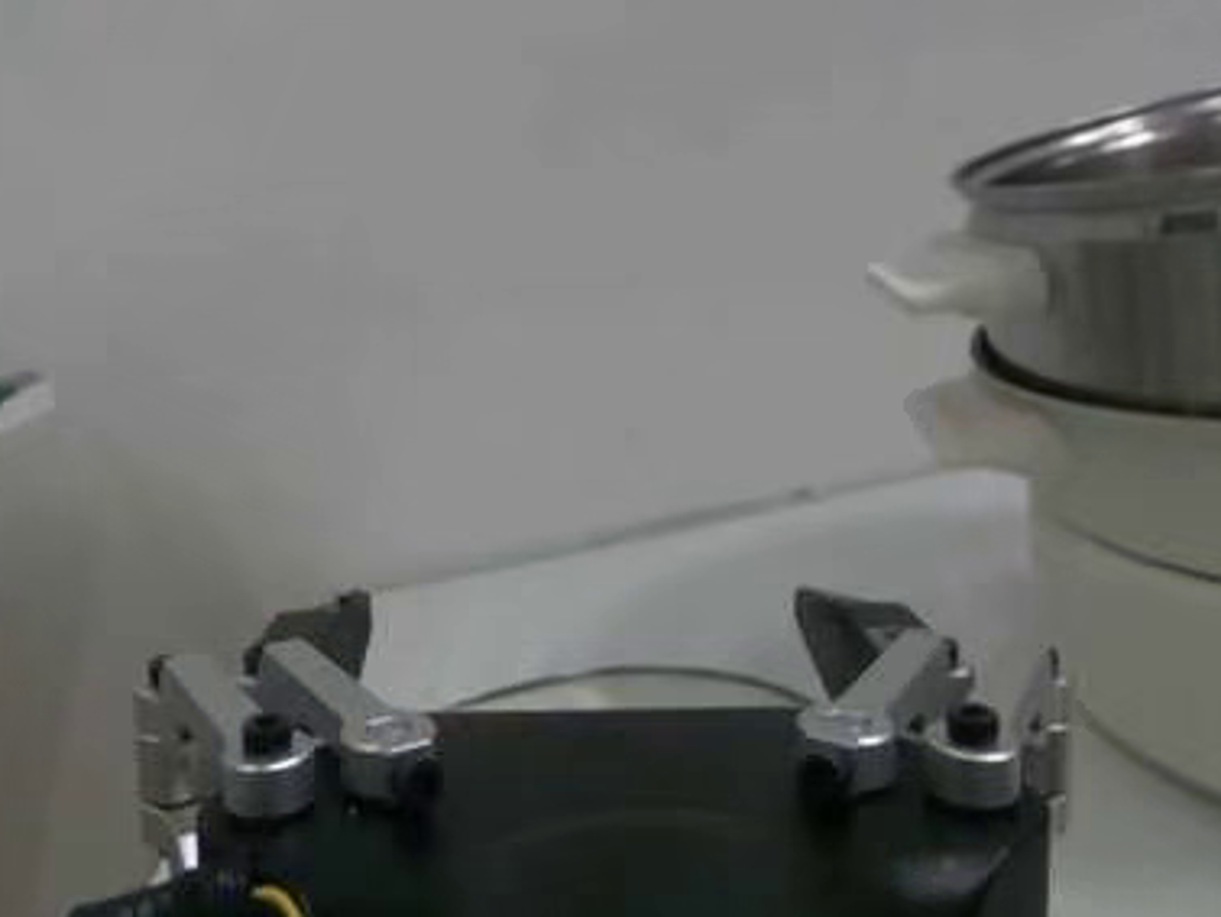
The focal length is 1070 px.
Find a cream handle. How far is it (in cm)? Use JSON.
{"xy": [969, 277], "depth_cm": 37.1}
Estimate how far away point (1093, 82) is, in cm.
65.6
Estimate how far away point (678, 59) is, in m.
0.673
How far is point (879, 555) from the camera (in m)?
0.614
